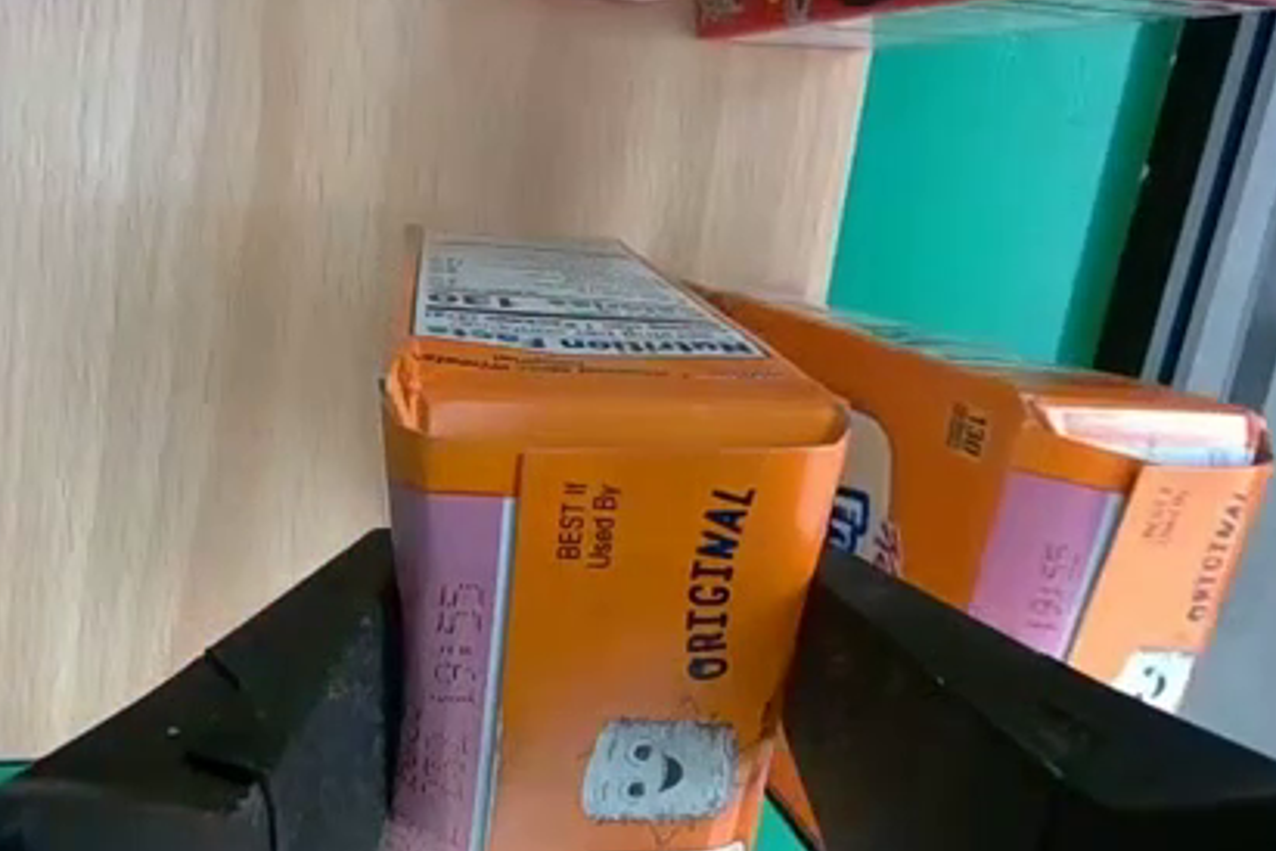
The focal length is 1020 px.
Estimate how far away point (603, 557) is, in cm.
8.7
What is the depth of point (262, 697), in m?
0.07
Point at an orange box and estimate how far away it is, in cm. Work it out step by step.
Pixel: (616, 448)
Edge pixels: (406, 605), (800, 619)
Apparent size = √((800 − 406)² + (619 − 605)²) = 394 px
True size ≈ 3.5 cm
Depth = focal length × true size / apparent size = 1020 × 3.5 / 394 = 9.1 cm
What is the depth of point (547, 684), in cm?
9.0
